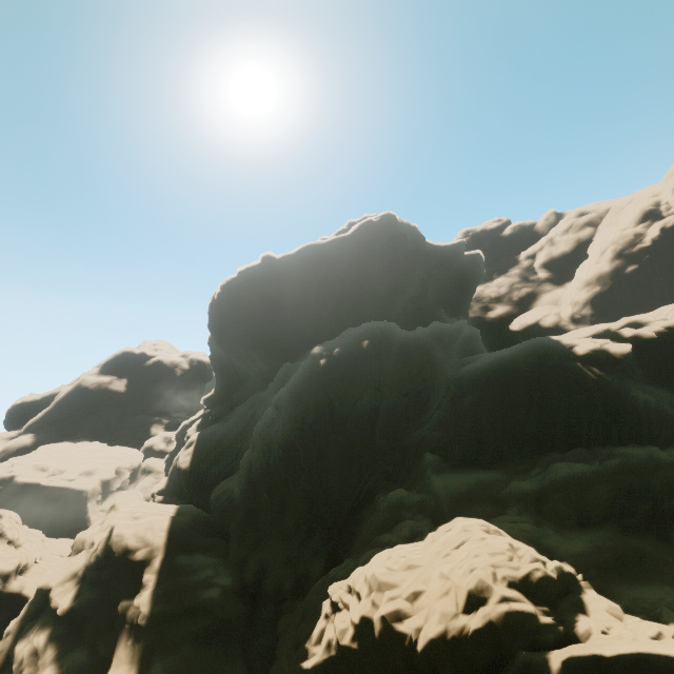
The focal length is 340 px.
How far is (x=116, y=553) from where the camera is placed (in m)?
29.1

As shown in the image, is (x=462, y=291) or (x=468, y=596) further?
(x=462, y=291)

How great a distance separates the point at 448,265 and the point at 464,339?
21827 millimetres

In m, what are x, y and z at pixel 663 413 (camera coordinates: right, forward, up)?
(24.41, 25.16, -5.70)

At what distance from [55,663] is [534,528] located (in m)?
34.2

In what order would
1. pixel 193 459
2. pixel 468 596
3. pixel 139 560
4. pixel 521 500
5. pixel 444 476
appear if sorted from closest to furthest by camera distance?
pixel 468 596, pixel 521 500, pixel 444 476, pixel 139 560, pixel 193 459

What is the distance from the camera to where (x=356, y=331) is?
3344 centimetres

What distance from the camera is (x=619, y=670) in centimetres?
1116

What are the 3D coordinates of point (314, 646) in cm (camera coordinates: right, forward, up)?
(-100, 1494, -1370)

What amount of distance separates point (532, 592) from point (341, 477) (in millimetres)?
17275

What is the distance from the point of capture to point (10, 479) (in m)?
63.6

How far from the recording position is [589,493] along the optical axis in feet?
65.9

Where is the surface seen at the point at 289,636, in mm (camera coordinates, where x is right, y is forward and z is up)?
(-2817, 19812, -17615)

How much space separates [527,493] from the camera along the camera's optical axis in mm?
21562

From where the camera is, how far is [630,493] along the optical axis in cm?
1952

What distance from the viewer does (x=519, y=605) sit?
12.4 m

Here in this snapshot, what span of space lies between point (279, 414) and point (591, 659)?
24.8 meters

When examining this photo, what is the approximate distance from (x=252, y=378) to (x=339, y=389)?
29966mm

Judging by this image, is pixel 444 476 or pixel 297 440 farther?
pixel 297 440

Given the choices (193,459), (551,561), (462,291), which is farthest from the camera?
(462,291)

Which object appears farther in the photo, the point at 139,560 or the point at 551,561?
the point at 139,560

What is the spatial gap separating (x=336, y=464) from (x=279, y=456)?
494 centimetres

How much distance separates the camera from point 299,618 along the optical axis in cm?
1914
